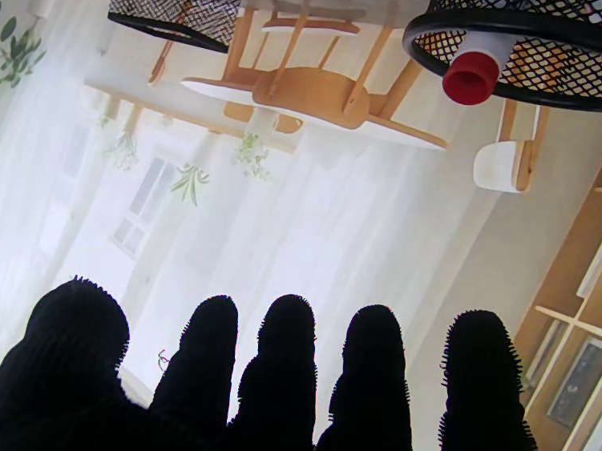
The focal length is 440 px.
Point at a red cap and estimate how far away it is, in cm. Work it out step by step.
Location: (474, 70)
Edge pixels: (449, 67), (493, 89)
Span in pixels = sqrt((493 - 449)^2 + (89 - 67)^2) = 49 px
True span ≈ 1.4 cm
Depth = focal length * true span / span in pixels = 440 * 1.4 / 49 = 12.6 cm
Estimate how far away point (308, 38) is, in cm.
54.3
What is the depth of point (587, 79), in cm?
17.3
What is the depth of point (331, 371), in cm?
46.1
